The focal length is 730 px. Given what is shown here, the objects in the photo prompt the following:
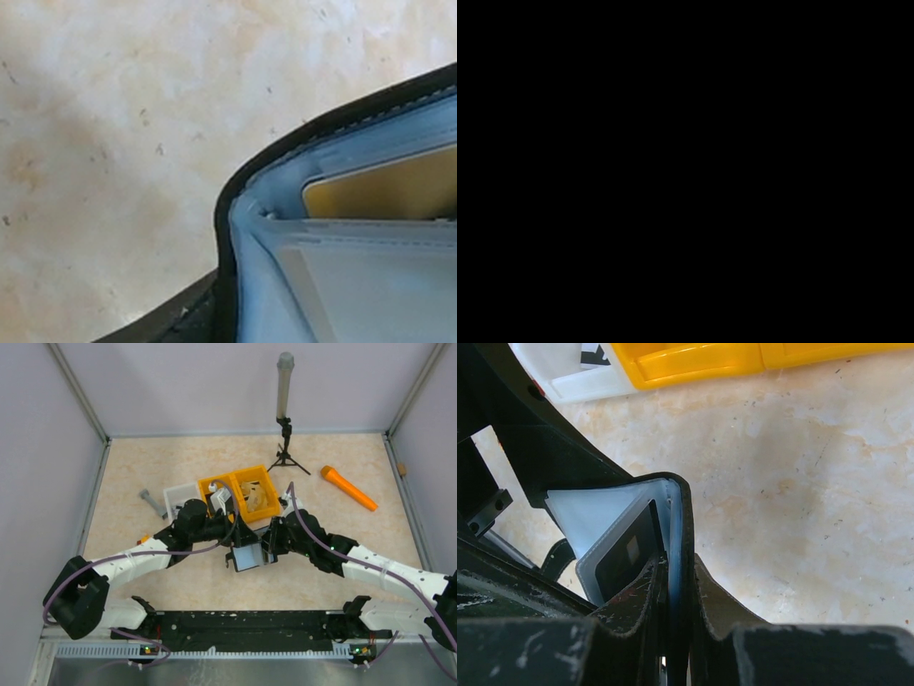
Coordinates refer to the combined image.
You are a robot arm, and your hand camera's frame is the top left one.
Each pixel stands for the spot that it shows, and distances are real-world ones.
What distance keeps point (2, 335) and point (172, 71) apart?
11.2cm

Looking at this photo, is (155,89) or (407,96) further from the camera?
(155,89)

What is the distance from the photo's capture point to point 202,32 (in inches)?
12.13

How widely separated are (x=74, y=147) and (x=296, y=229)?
0.476 feet

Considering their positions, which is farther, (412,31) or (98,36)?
(412,31)

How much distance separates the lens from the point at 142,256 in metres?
0.280

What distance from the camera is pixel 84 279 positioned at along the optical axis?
267 millimetres

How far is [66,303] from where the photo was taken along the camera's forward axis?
0.862ft

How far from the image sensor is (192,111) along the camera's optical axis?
300mm

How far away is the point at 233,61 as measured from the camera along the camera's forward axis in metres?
0.314

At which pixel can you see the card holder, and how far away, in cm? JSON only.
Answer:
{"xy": [266, 219], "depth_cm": 14.7}

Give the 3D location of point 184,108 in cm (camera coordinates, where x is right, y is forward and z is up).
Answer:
(-1.6, 29.9, 2.5)

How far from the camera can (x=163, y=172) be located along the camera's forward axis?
290mm

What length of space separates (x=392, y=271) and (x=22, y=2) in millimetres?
179

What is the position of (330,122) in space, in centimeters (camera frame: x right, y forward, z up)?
(2.0, 14.6, 1.0)

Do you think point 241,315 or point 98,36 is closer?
point 241,315

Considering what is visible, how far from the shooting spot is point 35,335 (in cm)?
25.6

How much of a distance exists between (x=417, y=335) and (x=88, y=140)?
15.7 centimetres
